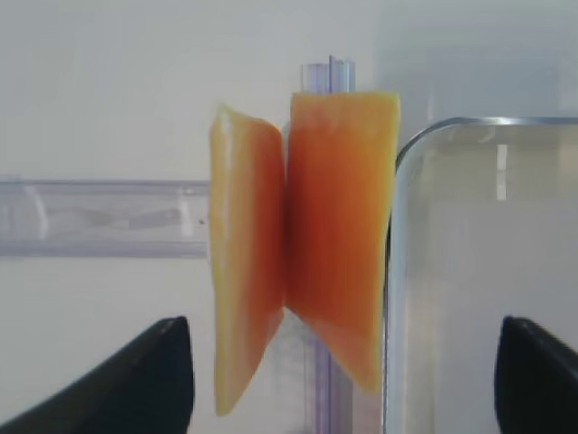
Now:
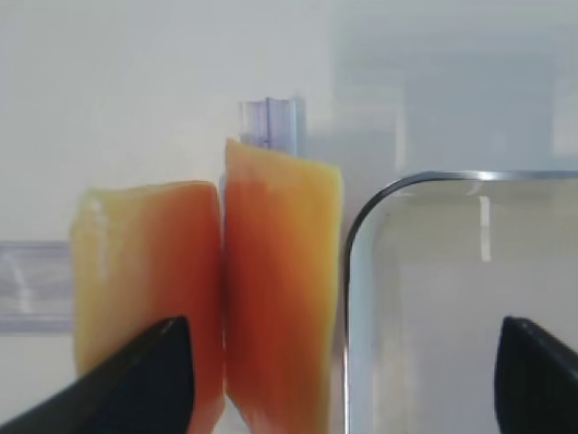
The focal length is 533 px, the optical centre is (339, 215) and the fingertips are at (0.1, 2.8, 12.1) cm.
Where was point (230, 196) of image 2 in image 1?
[295, 141]
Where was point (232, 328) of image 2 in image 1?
[294, 251]
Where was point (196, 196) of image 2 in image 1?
[273, 137]
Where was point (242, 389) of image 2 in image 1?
[302, 301]
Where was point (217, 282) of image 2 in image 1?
[282, 212]
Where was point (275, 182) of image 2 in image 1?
[341, 118]
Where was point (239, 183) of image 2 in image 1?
[305, 127]
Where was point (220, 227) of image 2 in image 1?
[284, 168]
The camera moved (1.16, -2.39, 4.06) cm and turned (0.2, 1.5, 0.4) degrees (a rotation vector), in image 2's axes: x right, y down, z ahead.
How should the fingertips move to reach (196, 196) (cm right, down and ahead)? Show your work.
In image 1: (273, 137)
Lens distortion: small
With the camera's turn undone = (273, 137) rotated by (-0.2, -1.5, -0.4) degrees = (258, 139)
Parallax in x = 258 - 196 = 62 px
Pixels from centre = 258 - 339 = -81 px
Depth = (focal length · move right - pixels from centre · move ahead) / parallax = (533 · 1.16 - (-81) · 4.06) / 62 = (618.28 - (-328.86)) / 62 = 947.14 / 62 = 15.3 cm
Right of the camera = (x - centre x) · depth / focal length = (196 - 339) · 15.3 / 533 = -4.1 cm
Down from the camera = (y - centre y) · depth / focal length = (196 - 215) · 15.3 / 533 = -0.5 cm
Offset = (right, down, depth) - fingertips = (-4.1, -0.5, 15.3) - (0.1, 2.8, 12.1) = (-4.2, -3.3, 3.2) cm
Would closing now pinch that exact spot? no
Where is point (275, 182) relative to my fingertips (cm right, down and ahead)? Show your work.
In image 1: (341, 118)
Lens distortion: small
With the camera's turn undone = (341, 118) rotated by (-0.2, -1.5, -0.4) degrees = (326, 120)
Parallax in y = 120 - 182 = -62 px
Pixels from centre = 120 - 215 = -95 px
Depth = (focal length · move down - pixels from centre · move ahead) / parallax = (533 · (-2.39) - (-95) · 4.06) / (-62) = (-1273.87 - (-385.7)) / (-62) = -888.17 / (-62) = 14.3 cm
Right of the camera = (x - centre x) · depth / focal length = (275 - 339) · 14.3 / 533 = -1.7 cm
Down from the camera = (y - centre y) · depth / focal length = (182 - 215) · 14.3 / 533 = -0.9 cm
Offset = (right, down, depth) - fingertips = (-1.7, -0.9, 14.3) - (0.1, 2.8, 12.1) = (-1.8, -3.7, 2.2) cm
Would closing now pinch that exact spot? no
